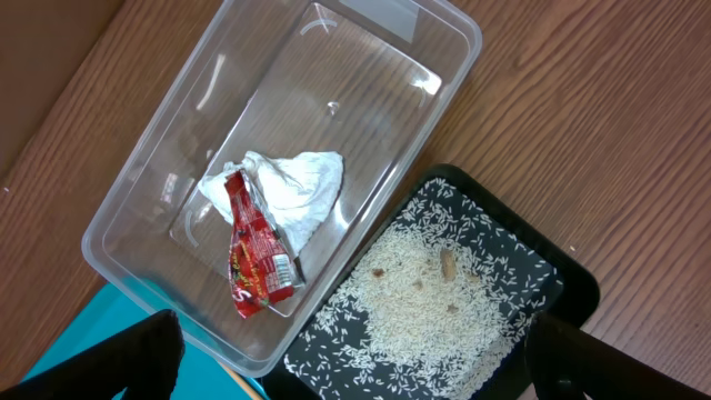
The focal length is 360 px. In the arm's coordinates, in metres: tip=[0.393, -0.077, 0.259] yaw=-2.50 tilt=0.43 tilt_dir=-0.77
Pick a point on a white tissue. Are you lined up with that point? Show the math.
White tissue: at (297, 181)
Spot straight below the gripper: (373, 232)
Gap right in the image ≈ -0.073 m
Gap up in the image ≈ 0.049 m
Image right, in the arm's axes = (cos(yaw), sin(yaw)) = (cos(-2.50), sin(-2.50)) = (-0.801, -0.598)
Image up, in the arm's axes = (-sin(yaw), cos(yaw)) = (0.598, -0.801)
Move = gap right × image right + gap up × image up = -0.073 × (-0.801, -0.598) + 0.049 × (0.598, -0.801) = (0.088, 0.004) m
Target = tip + move = (0.393, -0.077) + (0.088, 0.004) = (0.481, -0.073) m
Length of the move = √(0.088² + 0.004²) = 0.088 m
Lined up (within 0.02 m)? 0.088 ≥ 0.02, so no
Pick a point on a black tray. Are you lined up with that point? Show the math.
Black tray: at (573, 292)
Spot straight below the gripper: (373, 232)
Gap right in the image ≈ 0.185 m
Gap up in the image ≈ -0.051 m
Image right, in the arm's axes = (cos(yaw), sin(yaw)) = (cos(-2.50), sin(-2.50)) = (-0.801, -0.598)
Image up, in the arm's axes = (-sin(yaw), cos(yaw)) = (0.598, -0.801)
Move = gap right × image right + gap up × image up = 0.185 × (-0.801, -0.598) + (-0.051) × (0.598, -0.801) = (-0.179, -0.070) m
Target = tip + move = (0.393, -0.077) + (-0.179, -0.070) = (0.214, -0.147) m
Length of the move = √((-0.179)² + (-0.070)²) = 0.192 m
Lined up (within 0.02 m)? 0.192 ≥ 0.02, so no
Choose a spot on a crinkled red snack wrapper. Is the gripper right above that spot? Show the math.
Crinkled red snack wrapper: at (262, 270)
Spot straight below the gripper: (373, 232)
Gap right in the image ≈ -0.104 m
Gap up in the image ≈ -0.035 m
Image right, in the arm's axes = (cos(yaw), sin(yaw)) = (cos(-2.50), sin(-2.50)) = (-0.801, -0.598)
Image up, in the arm's axes = (-sin(yaw), cos(yaw)) = (0.598, -0.801)
Move = gap right × image right + gap up × image up = -0.104 × (-0.801, -0.598) + (-0.035) × (0.598, -0.801) = (0.062, 0.090) m
Target = tip + move = (0.393, -0.077) + (0.062, 0.090) = (0.455, 0.013) m
Length of the move = √(0.062² + 0.090²) = 0.109 m
Lined up (within 0.02 m)? 0.109 ≥ 0.02, so no
